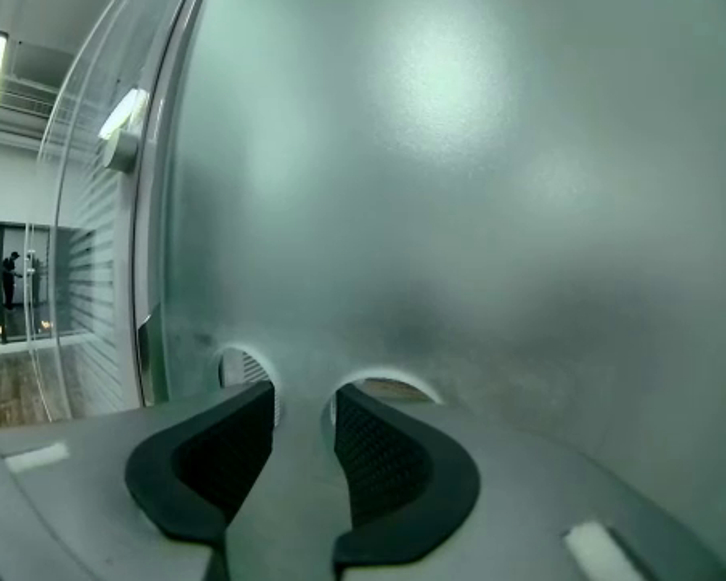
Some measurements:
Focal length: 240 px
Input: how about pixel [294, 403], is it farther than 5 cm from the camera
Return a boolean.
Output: True
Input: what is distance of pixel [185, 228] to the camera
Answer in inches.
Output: Approximately 4.7 in
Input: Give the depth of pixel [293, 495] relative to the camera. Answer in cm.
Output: Approximately 11.4 cm
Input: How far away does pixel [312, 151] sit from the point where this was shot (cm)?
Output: Approximately 10.2 cm
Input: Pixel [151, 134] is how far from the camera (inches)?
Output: Approximately 4.1 in
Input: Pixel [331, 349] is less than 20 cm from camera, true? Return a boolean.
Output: True
